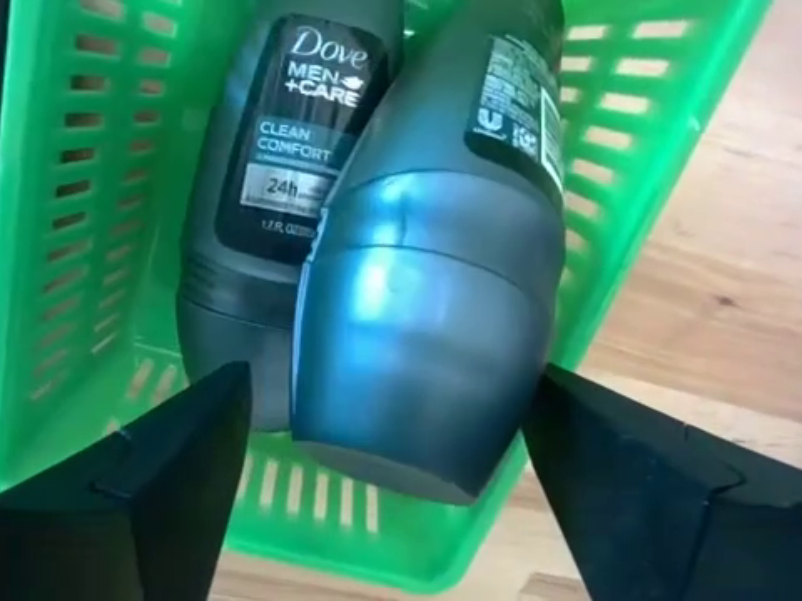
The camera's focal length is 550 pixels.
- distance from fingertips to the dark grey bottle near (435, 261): 3.6cm.
